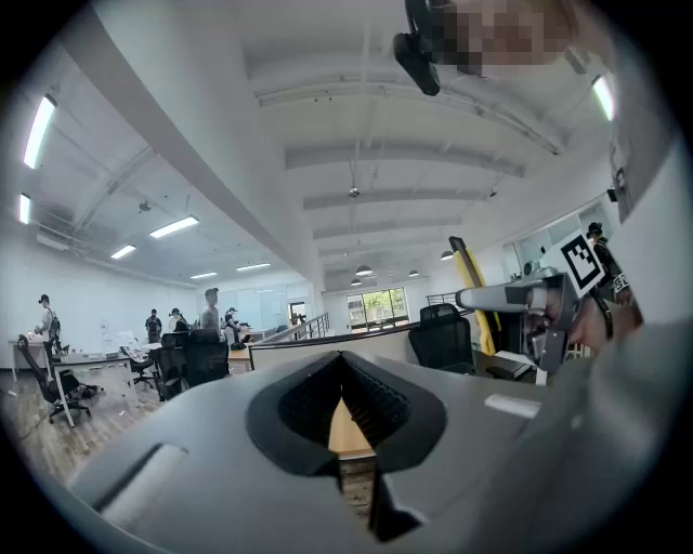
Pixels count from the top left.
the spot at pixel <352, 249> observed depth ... 20.9 feet.
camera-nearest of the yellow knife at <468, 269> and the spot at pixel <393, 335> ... The yellow knife at <468, 269>.
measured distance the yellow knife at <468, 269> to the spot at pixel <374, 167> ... 11.4 feet.
